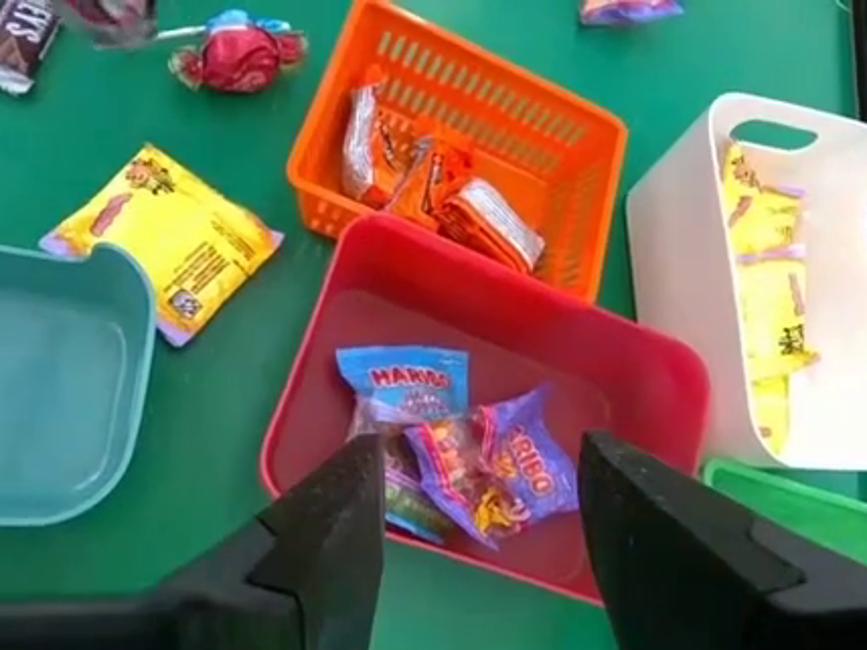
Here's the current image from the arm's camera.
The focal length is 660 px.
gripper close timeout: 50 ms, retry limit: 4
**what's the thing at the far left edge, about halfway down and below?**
an empty teal plastic bin

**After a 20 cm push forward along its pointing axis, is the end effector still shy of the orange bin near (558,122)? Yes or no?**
yes

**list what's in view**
Red, orange, white, teal and green containers, Haribo bags, yellow and orange candy packets, a red-wrapped lollipop, a dark Hershey's wrapper and black gripper fingers.

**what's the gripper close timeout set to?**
The gripper close timeout is 50 ms.

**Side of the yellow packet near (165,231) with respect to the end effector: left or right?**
The yellow packet near (165,231)? left.

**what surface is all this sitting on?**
Everything is sitting on a plain green surface.

